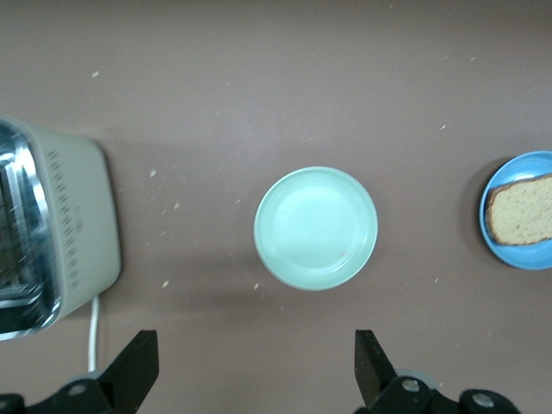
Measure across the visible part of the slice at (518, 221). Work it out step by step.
Actual size ≈ 10.5 cm
Edge pixels: (518, 181), (518, 244)
Apparent size = 244 - 181 = 63 px
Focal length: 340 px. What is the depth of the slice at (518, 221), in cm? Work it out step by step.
Depth = focal length * actual size / apparent size = 340 * 10.5 / 63 = 56.7 cm
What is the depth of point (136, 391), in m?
0.128
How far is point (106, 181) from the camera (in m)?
0.514
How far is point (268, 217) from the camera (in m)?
0.542
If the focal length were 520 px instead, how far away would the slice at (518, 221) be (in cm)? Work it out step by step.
Depth = focal length * actual size / apparent size = 520 * 10.5 / 63 = 86.7 cm
